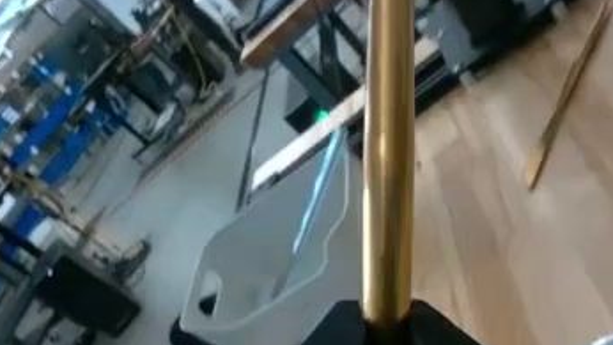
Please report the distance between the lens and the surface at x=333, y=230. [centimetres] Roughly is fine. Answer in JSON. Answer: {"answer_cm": 43}
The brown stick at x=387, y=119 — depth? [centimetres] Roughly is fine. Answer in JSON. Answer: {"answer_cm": 10}
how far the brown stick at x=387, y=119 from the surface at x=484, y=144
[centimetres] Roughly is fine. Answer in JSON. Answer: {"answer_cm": 44}
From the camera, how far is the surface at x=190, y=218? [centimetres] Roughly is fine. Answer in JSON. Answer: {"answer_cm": 413}
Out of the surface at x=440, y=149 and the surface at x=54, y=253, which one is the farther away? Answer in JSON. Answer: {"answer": "surface at x=54, y=253"}
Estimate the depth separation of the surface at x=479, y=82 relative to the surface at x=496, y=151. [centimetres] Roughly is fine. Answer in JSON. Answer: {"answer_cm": 10}
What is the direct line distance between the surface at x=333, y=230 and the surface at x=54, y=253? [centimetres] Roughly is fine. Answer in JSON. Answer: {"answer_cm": 358}
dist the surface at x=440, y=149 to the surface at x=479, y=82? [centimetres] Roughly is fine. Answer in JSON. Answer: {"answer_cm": 9}
